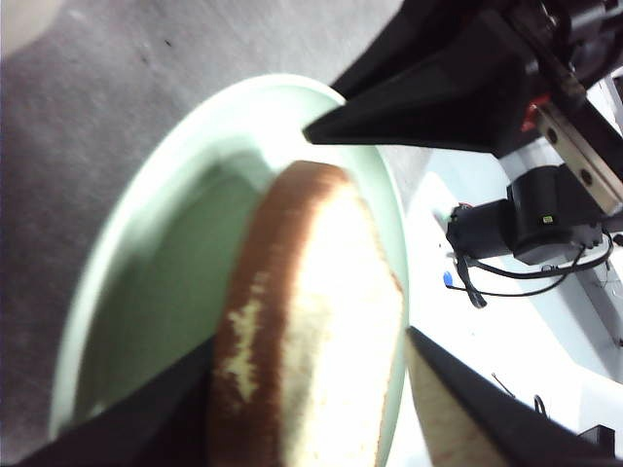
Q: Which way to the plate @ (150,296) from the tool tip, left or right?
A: Should be left.
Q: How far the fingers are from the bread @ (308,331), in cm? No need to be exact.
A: 3 centimeters away.
